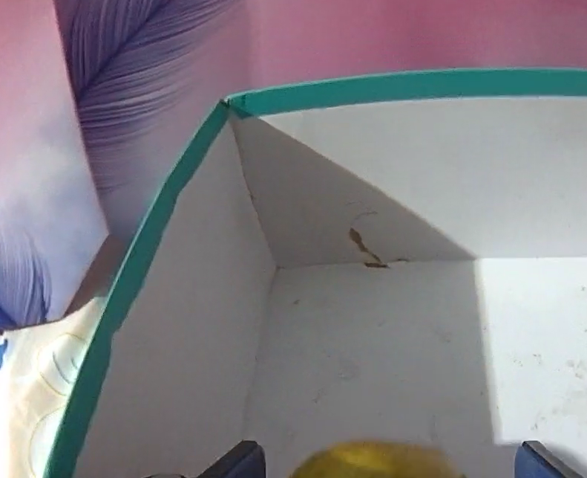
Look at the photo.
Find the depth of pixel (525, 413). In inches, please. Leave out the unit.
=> 8.1
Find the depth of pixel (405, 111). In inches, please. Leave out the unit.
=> 9.0
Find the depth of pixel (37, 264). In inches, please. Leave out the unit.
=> 11.8
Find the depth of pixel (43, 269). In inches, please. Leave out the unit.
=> 11.8
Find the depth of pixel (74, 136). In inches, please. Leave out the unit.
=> 10.6
